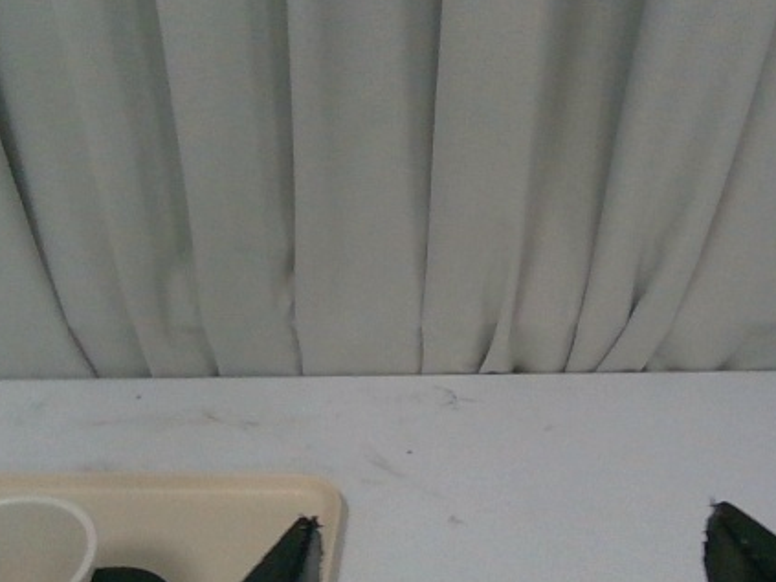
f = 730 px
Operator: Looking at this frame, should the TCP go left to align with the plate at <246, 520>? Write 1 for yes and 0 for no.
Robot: 1
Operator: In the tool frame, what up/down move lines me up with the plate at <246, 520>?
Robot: The gripper should go 26.3 cm down.
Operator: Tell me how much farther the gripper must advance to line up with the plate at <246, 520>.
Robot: 28.9 cm in the pointing direction.
